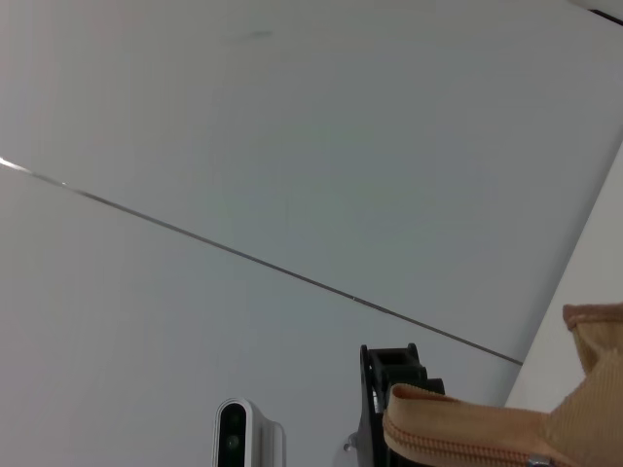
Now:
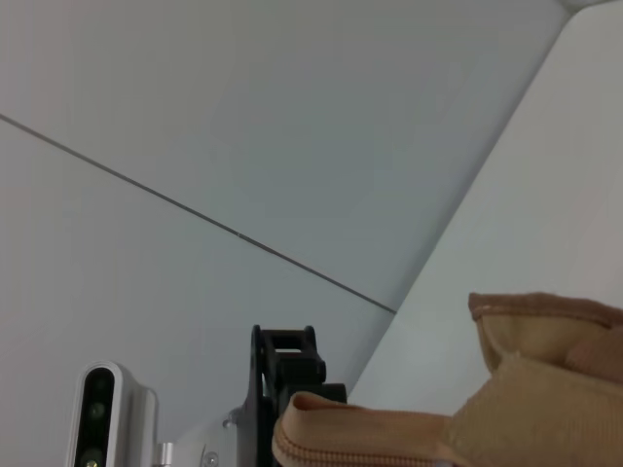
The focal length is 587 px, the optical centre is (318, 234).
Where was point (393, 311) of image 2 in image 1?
[520, 363]
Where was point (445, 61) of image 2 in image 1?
[536, 108]
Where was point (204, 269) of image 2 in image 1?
[325, 333]
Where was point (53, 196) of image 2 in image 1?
[188, 279]
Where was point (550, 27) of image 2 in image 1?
out of view
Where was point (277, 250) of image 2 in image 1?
[392, 309]
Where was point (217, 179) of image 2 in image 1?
[328, 248]
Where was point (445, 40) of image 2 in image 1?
[533, 89]
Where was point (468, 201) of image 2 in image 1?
[583, 241]
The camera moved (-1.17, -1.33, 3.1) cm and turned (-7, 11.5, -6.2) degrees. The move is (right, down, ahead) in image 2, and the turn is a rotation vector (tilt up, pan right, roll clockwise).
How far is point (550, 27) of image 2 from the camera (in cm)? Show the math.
Match in image 1: out of view, so can't triangulate
Depth by eye ≈ 66.1 cm
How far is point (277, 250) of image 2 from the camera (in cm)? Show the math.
Match in image 1: (392, 309)
Lens distortion: small
Corrected for the turn = (392, 309) rotated by (7, -11.5, 6.2) degrees = (269, 238)
Disparity in y = 238 - 250 = -12 px
Pixels from centre = 238 - 234 = 4 px
Depth = (focal length · move down - pixels from centre · move ahead) / disparity = (587 · (-1.33) - 4 · 3.1) / (-12) = (-780.71 - 12.4) / (-12) = -793.11 / (-12) = 66.1 cm
